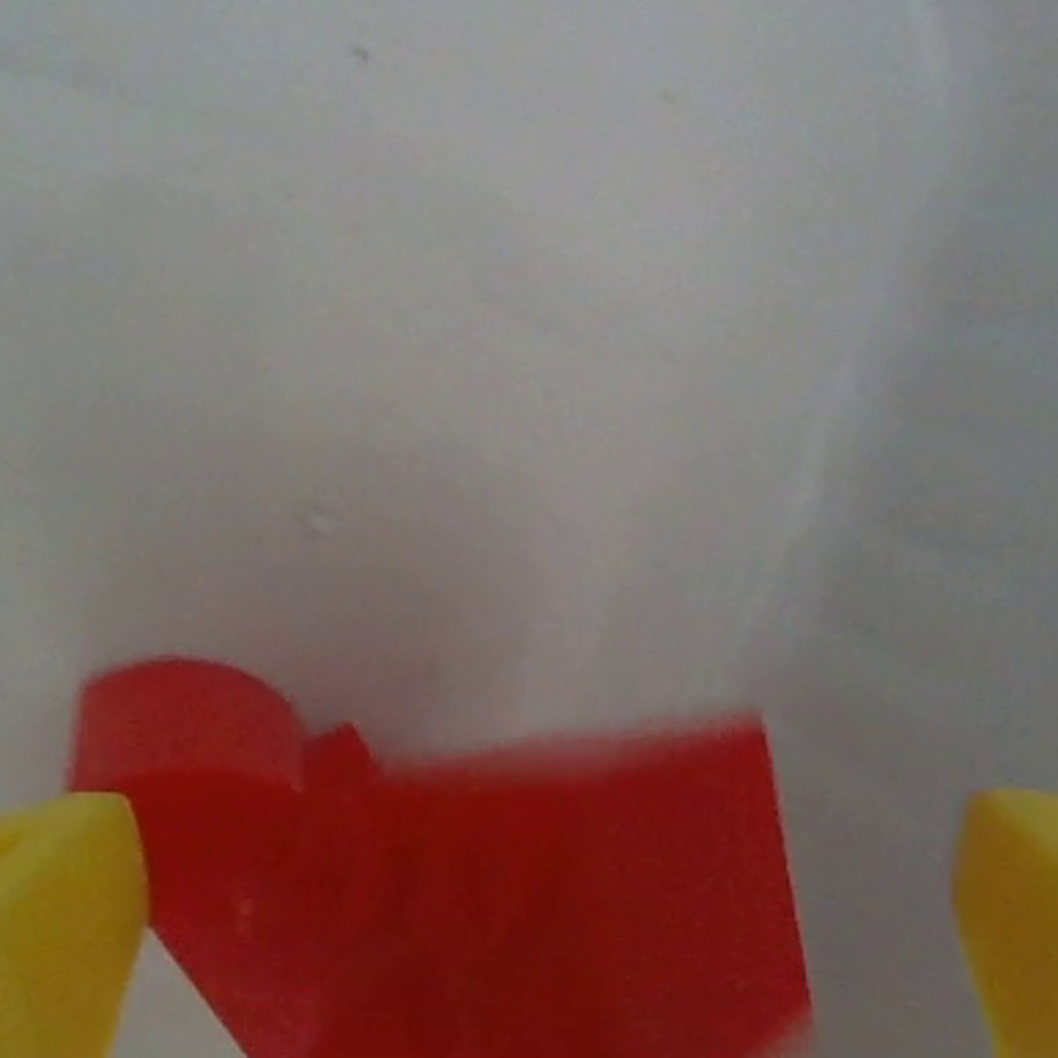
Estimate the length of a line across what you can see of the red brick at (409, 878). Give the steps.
Real size ≈ 6.1 cm
Edge pixels: (149, 878), (788, 878)
Size in pixels = 788 − 149 = 639 px
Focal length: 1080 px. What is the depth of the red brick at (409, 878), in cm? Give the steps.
Distance from the camera = focal length × real size / size in pixels = 1080 × 6.1 / 639 = 10.3 cm
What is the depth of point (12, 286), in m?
0.118
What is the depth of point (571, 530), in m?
0.146
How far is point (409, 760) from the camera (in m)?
0.141
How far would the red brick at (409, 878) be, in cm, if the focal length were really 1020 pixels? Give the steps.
Distance from the camera = focal length × real size / size in pixels = 1020 × 6.1 / 639 = 9.7 cm
